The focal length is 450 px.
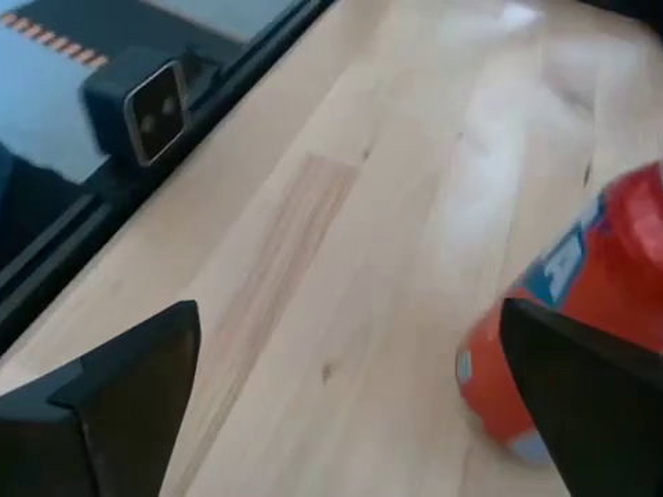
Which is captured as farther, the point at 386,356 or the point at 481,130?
the point at 481,130

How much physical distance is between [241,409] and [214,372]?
0.020m

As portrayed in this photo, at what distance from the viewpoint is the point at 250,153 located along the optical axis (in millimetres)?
272

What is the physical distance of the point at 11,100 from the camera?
4.460 feet

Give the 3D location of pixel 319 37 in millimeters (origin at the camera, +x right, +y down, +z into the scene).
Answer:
(-10, -172, 367)

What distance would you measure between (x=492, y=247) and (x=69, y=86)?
1612 mm

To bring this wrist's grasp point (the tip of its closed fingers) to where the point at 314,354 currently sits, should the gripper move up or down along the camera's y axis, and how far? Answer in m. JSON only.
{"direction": "down", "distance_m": 0.029}

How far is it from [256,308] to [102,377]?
0.144 metres

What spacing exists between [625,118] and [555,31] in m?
0.132

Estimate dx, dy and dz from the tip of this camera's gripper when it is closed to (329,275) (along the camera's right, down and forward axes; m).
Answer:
(-0.005, -0.005, 0.119)

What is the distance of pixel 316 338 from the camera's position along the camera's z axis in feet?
0.678

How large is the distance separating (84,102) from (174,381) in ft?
0.579

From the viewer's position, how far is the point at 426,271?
241mm

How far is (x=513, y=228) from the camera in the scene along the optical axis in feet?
0.888

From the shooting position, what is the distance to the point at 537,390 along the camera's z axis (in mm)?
95

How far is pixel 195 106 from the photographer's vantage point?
0.918 ft

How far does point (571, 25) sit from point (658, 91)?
0.111 meters

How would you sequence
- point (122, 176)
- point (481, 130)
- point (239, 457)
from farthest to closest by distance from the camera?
point (481, 130), point (122, 176), point (239, 457)

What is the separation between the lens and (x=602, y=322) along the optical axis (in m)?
0.132

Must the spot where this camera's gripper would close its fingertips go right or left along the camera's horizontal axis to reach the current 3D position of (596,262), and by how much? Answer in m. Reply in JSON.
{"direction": "right", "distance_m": 0.071}

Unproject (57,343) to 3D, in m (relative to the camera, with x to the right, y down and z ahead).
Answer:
(-0.117, 0.040, 0.183)

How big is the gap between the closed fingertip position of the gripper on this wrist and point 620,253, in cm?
7.6

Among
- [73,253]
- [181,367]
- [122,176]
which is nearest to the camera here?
[181,367]

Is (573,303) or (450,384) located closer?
(573,303)

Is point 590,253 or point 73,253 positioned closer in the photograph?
point 590,253

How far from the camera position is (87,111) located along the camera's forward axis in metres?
0.210

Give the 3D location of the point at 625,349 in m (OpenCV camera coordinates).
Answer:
(0.050, 0.017, 0.080)
